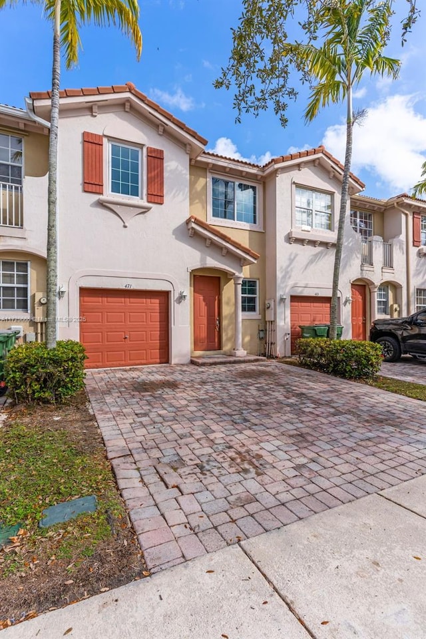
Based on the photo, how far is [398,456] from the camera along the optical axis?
3.89m

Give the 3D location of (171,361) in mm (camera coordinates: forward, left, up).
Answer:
(10156, 1316, -1316)

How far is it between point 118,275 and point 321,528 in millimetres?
8311

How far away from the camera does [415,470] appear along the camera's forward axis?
3570mm

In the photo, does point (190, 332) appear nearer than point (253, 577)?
No

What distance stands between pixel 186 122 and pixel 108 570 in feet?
36.6

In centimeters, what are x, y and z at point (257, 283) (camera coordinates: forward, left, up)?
(1232, -170, 137)

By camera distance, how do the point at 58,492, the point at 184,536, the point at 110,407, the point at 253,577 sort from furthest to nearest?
the point at 110,407
the point at 58,492
the point at 184,536
the point at 253,577

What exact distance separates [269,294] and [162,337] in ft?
14.8

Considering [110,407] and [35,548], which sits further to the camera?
[110,407]

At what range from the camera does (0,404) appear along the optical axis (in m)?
5.74

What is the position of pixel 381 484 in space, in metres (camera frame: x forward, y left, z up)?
(3.25, -1.70, -1.67)

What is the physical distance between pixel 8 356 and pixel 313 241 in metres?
10.9

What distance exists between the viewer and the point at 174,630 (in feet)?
5.67

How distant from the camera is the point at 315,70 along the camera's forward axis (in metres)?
9.60

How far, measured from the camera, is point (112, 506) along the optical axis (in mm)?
2832

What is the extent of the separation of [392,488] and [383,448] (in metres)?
1.07

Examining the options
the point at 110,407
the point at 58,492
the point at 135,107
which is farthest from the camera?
the point at 135,107

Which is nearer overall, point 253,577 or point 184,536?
point 253,577

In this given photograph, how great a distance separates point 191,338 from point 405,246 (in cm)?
1203

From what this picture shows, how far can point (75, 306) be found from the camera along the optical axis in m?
8.90

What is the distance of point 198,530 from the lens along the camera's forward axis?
2.55 m

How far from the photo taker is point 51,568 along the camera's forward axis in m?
2.14
